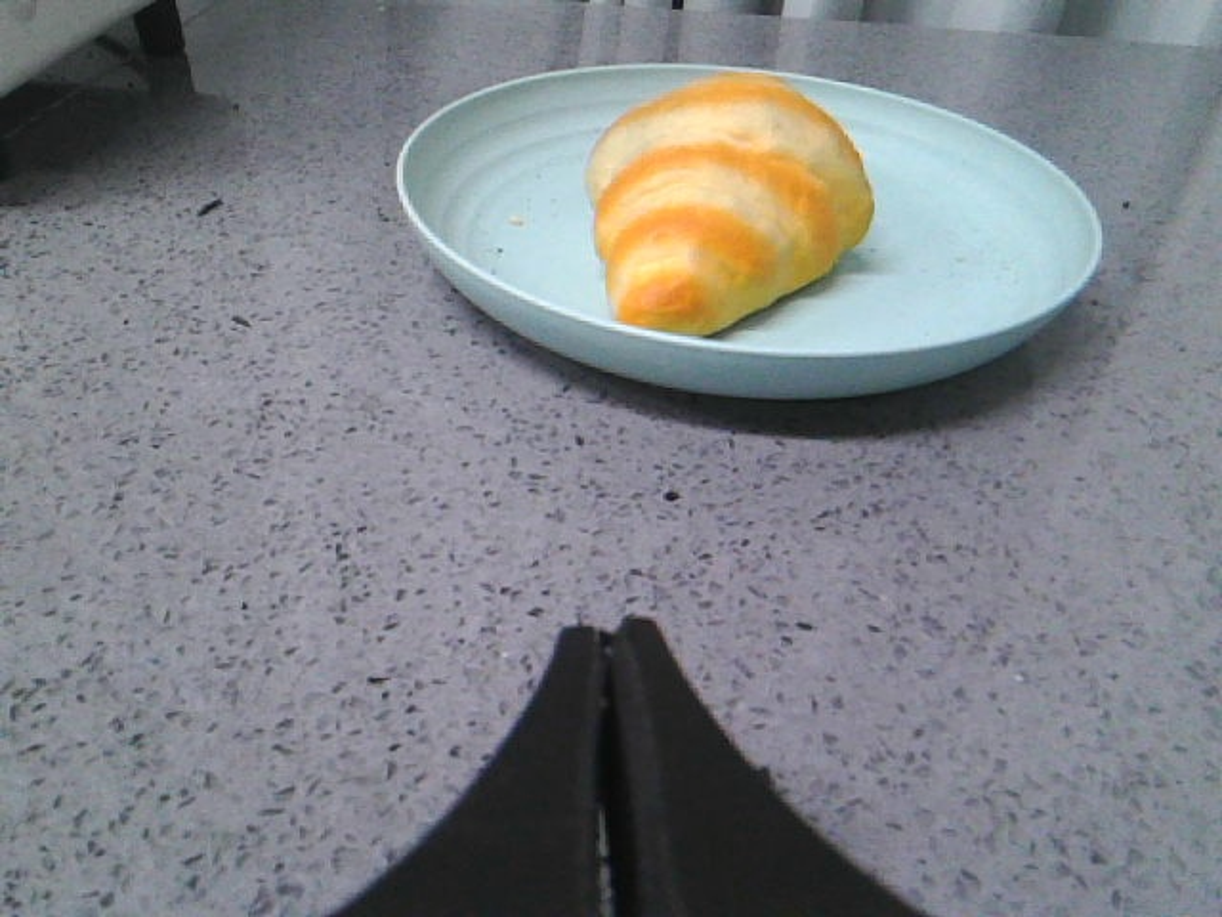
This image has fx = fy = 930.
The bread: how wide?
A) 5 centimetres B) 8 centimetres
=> B)
